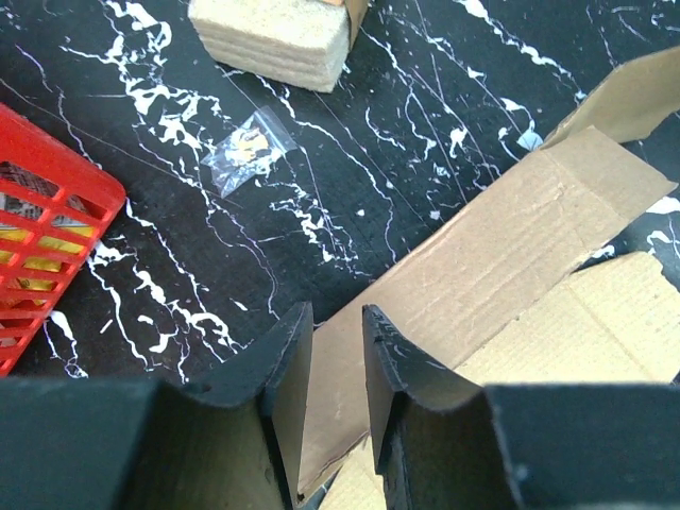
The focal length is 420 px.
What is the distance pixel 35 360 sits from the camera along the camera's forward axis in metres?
0.292

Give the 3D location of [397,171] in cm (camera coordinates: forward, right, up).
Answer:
(28.0, 3.8, 5.9)

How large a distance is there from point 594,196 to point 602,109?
5.7 centimetres

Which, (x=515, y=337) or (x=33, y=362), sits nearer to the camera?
(x=515, y=337)

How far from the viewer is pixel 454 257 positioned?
17.9cm

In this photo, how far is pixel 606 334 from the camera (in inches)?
9.86

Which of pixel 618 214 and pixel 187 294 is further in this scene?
pixel 187 294

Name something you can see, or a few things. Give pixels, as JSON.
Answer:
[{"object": "clear bag", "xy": [247, 152]}]

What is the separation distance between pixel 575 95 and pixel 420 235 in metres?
0.140

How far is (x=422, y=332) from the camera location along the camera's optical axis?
0.574ft

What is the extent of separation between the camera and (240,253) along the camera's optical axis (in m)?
0.285

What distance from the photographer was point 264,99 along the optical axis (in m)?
0.298

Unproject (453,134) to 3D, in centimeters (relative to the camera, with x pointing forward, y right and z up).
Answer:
(27.9, 7.5, 8.4)

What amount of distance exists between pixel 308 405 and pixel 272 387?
10.2cm

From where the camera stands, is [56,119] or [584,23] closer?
[584,23]

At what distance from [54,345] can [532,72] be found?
1.258 ft

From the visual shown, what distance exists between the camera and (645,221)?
258mm

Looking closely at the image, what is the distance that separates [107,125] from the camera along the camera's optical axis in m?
0.309
